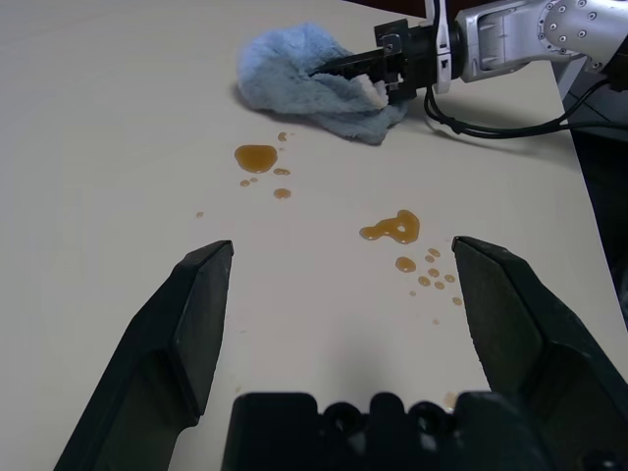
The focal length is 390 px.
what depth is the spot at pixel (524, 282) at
Approx. 8.9 centimeters

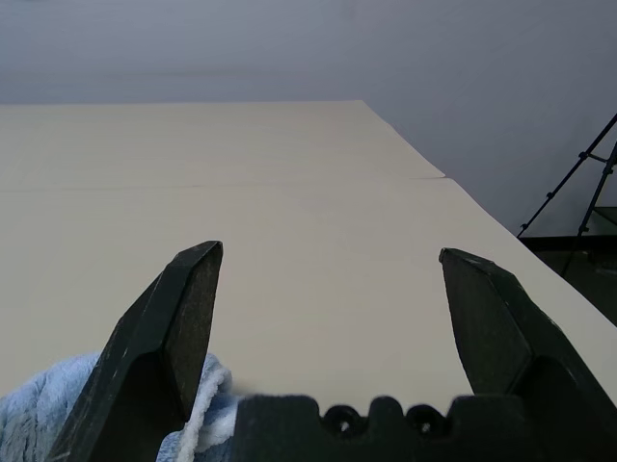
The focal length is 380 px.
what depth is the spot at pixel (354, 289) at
Approx. 27.8 centimeters

